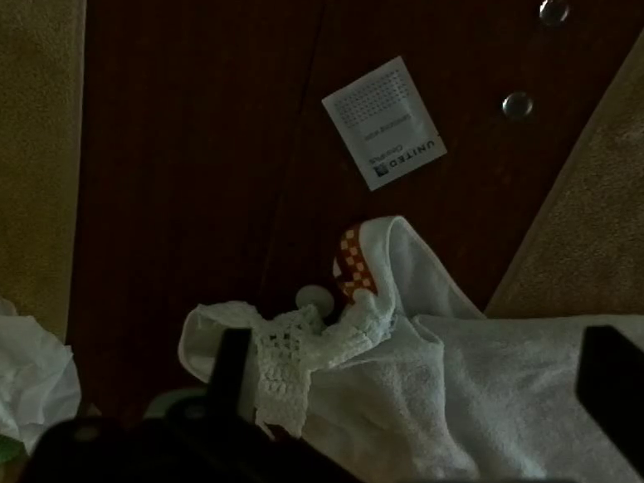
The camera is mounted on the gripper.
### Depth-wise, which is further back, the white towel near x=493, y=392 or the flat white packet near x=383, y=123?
white towel

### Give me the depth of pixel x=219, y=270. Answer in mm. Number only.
514

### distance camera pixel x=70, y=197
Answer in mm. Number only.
490

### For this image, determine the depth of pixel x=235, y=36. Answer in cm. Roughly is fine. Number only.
44

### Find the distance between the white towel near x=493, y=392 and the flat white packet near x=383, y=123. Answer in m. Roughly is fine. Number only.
0.25

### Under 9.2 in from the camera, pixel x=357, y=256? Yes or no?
No

